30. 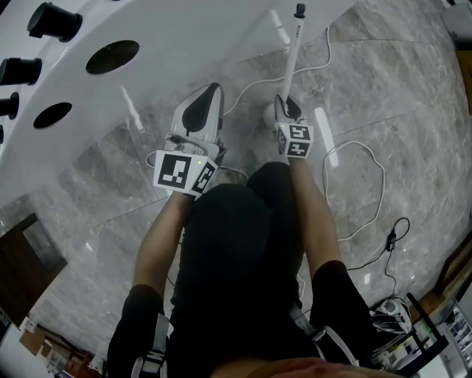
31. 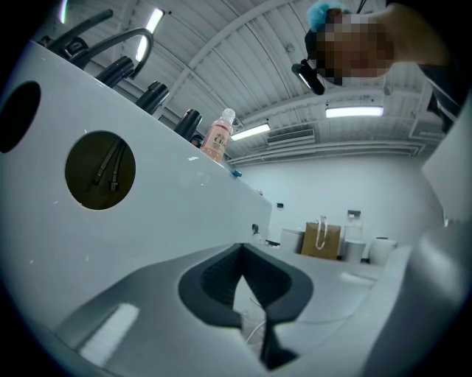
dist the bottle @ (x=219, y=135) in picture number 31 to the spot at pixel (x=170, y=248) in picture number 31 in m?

around 0.27 m

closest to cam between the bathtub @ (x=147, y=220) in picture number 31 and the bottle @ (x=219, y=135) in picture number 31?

the bathtub

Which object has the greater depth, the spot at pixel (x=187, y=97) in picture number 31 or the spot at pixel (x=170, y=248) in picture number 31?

the spot at pixel (x=187, y=97) in picture number 31

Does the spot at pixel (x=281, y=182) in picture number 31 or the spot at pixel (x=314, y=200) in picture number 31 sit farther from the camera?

the spot at pixel (x=281, y=182) in picture number 31

